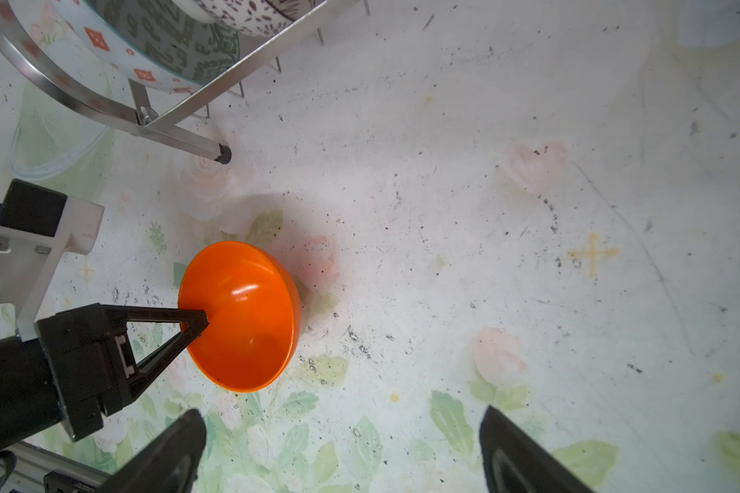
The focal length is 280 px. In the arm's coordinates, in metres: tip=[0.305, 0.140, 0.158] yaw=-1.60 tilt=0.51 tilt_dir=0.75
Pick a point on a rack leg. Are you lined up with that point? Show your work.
Rack leg: pixel (222, 153)
Spot straight below the gripper: (403, 310)
Gap right in the image ≈ -0.169 m
Gap up in the image ≈ 0.130 m
Image right, in the arm's axes = (cos(yaw), sin(yaw)) = (cos(-1.60), sin(-1.60)) = (-0.029, -1.000)
Image up, in the arm's axes = (-sin(yaw), cos(yaw)) = (1.000, -0.029)
Move = gap right * image right + gap up * image up = -0.169 * (-0.029, -1.000) + 0.130 * (1.000, -0.029) = (0.135, 0.165) m
Target = tip + move = (0.305, 0.140) + (0.135, 0.165) = (0.440, 0.305) m
Length of the move = sqrt(0.135^2 + 0.165^2) = 0.213 m
Lined up (within 0.02 m)? 0.213 >= 0.02, so no
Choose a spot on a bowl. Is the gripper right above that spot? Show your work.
Bowl: pixel (247, 329)
Spot straight below the gripper: (403, 310)
Gap right in the image ≈ -0.136 m
Gap up in the image ≈ -0.022 m
Image right, in the arm's axes = (cos(yaw), sin(yaw)) = (cos(-1.60), sin(-1.60)) = (-0.029, -1.000)
Image up, in the arm's axes = (-sin(yaw), cos(yaw)) = (1.000, -0.029)
Move = gap right * image right + gap up * image up = -0.136 * (-0.029, -1.000) + (-0.022) * (1.000, -0.029) = (-0.018, 0.137) m
Target = tip + move = (0.305, 0.140) + (-0.018, 0.137) = (0.287, 0.277) m
Length of the move = sqrt((-0.018)^2 + 0.137^2) = 0.138 m
Lined up (within 0.02 m)? 0.138 >= 0.02, so no
